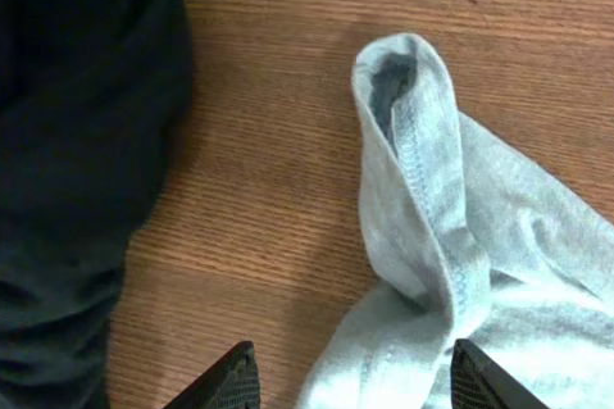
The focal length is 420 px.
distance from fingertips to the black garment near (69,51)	14.9 cm.
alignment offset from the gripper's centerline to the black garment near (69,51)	Left by 10.3 cm and up by 6.0 cm.
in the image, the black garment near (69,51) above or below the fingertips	Above.
